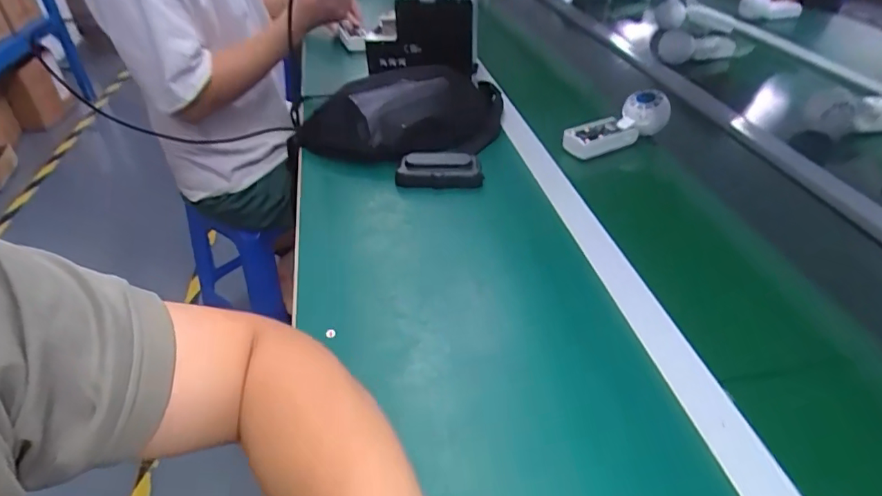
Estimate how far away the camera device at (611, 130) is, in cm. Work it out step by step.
Opposite edges: (567, 152), (669, 100)
True size ≈ 16.8 cm
Apparent size = sqrt((669 - 567)^2 + (152 - 100)^2) = 114 px
Focal length ≈ 510 px
Depth = focal length * true size / apparent size = 510 * 16.8 / 114 = 75.2 cm
